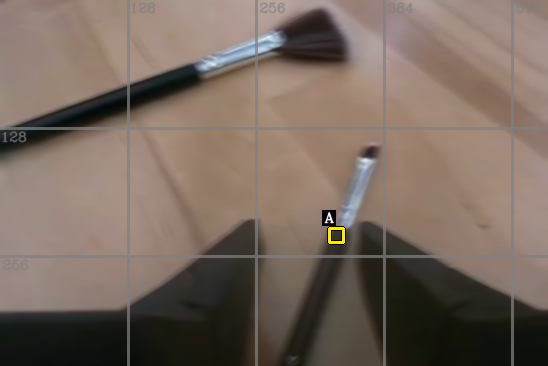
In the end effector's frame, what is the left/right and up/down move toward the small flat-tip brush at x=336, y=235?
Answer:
0.7 centimeters to the right, 0.3 centimeters up.
